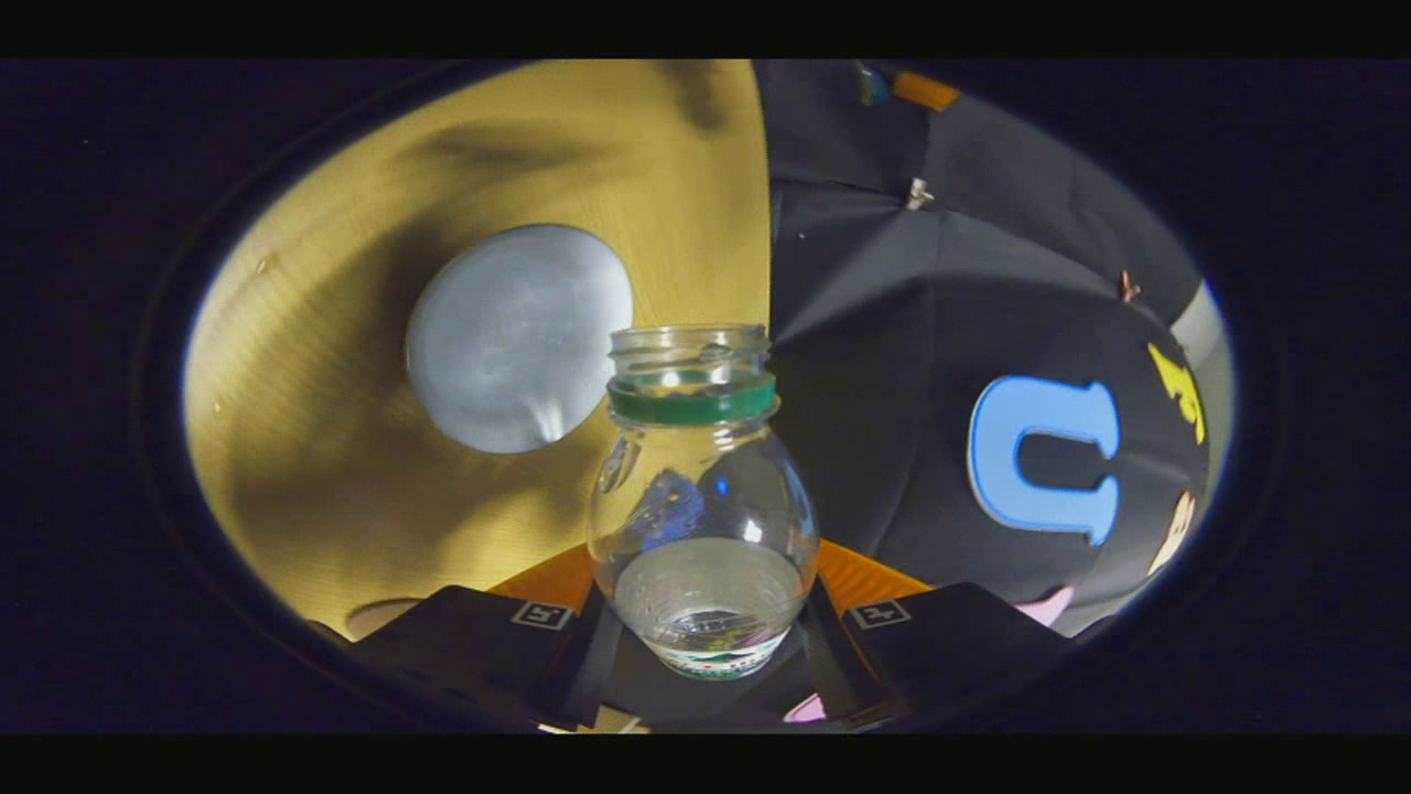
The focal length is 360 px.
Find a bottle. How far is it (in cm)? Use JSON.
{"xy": [702, 533], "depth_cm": 8.4}
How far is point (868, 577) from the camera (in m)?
0.10
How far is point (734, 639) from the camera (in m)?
0.09
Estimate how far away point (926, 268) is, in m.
0.49
